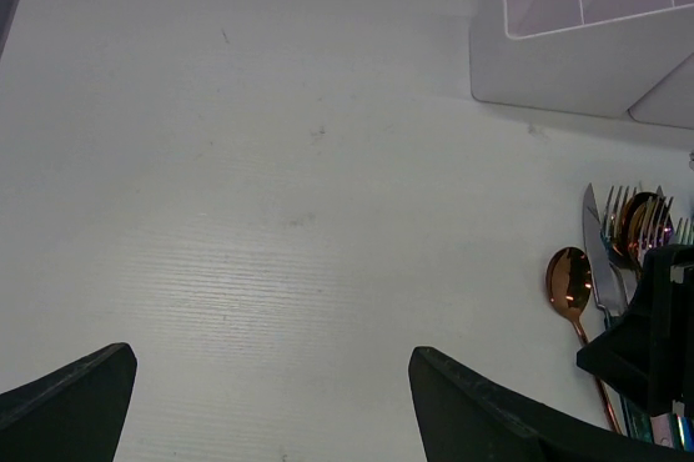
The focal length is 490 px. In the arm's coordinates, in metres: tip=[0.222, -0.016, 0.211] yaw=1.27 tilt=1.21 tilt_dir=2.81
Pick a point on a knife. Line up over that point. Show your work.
Knife: pixel (609, 301)
Spot straight below the gripper: (263, 416)
Error right in the image ≈ 0.269 m
Error up in the image ≈ 0.089 m
Image right, in the arm's axes = (cos(yaw), sin(yaw)) = (cos(1.27), sin(1.27)) = (0.296, 0.955)
Image up, in the arm's axes = (-sin(yaw), cos(yaw)) = (-0.955, 0.296)
Move = error right * image right + error up * image up = 0.269 * (0.296, 0.955) + 0.089 * (-0.955, 0.296) = (-0.005, 0.283) m
Target = tip + move = (0.222, -0.016) + (-0.005, 0.283) = (0.217, 0.267) m
Distance to move = sqrt((-0.005)^2 + 0.283^2) = 0.283 m
Lined up before moving (within 0.02 m)? 0.283 >= 0.02, so no
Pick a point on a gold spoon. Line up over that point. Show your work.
Gold spoon: pixel (567, 280)
Spot straight below the gripper: (263, 416)
Error right in the image ≈ 0.226 m
Error up in the image ≈ 0.098 m
Image right, in the arm's axes = (cos(yaw), sin(yaw)) = (cos(1.27), sin(1.27)) = (0.296, 0.955)
Image up, in the arm's axes = (-sin(yaw), cos(yaw)) = (-0.955, 0.296)
Move = error right * image right + error up * image up = 0.226 * (0.296, 0.955) + 0.098 * (-0.955, 0.296) = (-0.027, 0.245) m
Target = tip + move = (0.222, -0.016) + (-0.027, 0.245) = (0.195, 0.229) m
Distance to move = sqrt((-0.027)^2 + 0.245^2) = 0.246 m
Lined up before moving (within 0.02 m)? 0.246 >= 0.02, so no
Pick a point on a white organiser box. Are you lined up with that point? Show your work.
White organiser box: pixel (562, 51)
Spot straight below the gripper: (263, 416)
Error right in the image ≈ 0.226 m
Error up in the image ≈ 0.271 m
Image right, in the arm's axes = (cos(yaw), sin(yaw)) = (cos(1.27), sin(1.27)) = (0.296, 0.955)
Image up, in the arm's axes = (-sin(yaw), cos(yaw)) = (-0.955, 0.296)
Move = error right * image right + error up * image up = 0.226 * (0.296, 0.955) + 0.271 * (-0.955, 0.296) = (-0.192, 0.296) m
Target = tip + move = (0.222, -0.016) + (-0.192, 0.296) = (0.030, 0.280) m
Distance to move = sqrt((-0.192)^2 + 0.296^2) = 0.353 m
Lined up (within 0.02 m)? 0.353 >= 0.02, so no
